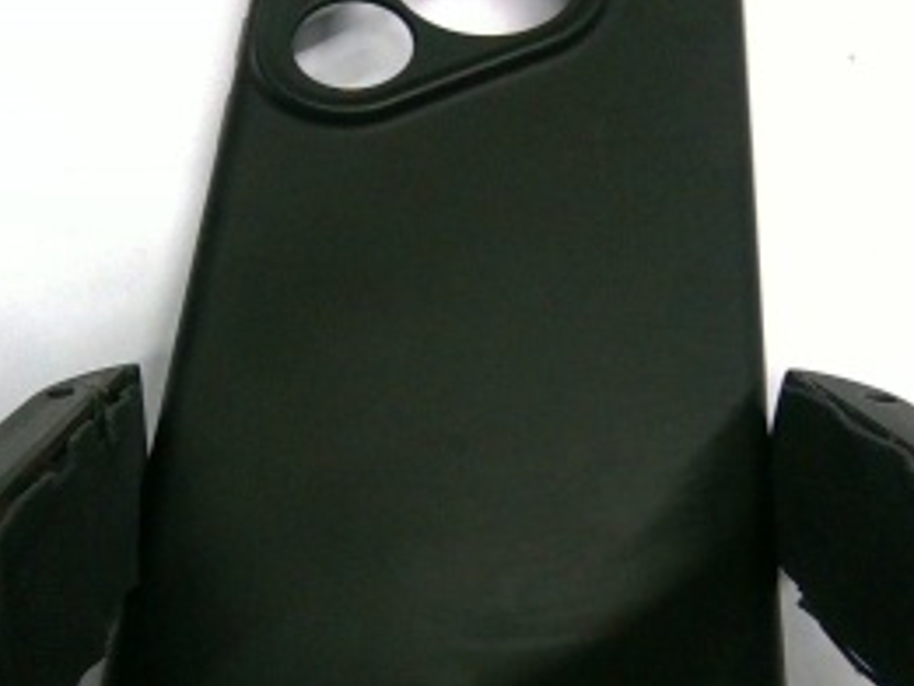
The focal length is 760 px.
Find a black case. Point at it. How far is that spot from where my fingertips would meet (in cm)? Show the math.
Where the fingertips would meet: at (450, 436), depth ≈ 11.4 cm
Black case: at (453, 603), depth ≈ 8.6 cm
Ahead = object depth − fingertip depth = 8.6 − 11.4 = -2.8 cm
Right of the fingertips ≈ -0.2 cm
Down from the fingertips ≈ 1.7 cm
Total distance = √(ahead² + right² + down²) = √((-2.8)² + (-0.2)² + 1.7²) = 3.3 cm
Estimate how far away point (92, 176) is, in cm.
11.5
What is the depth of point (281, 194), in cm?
10.3
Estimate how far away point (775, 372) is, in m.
0.096
